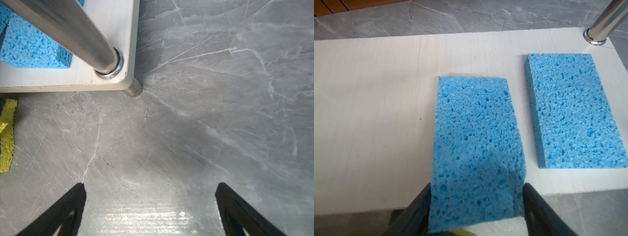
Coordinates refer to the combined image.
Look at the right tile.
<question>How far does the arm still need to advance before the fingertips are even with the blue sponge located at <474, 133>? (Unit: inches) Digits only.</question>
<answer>1.1</answer>
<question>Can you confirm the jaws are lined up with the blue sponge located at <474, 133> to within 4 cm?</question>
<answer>Yep.</answer>
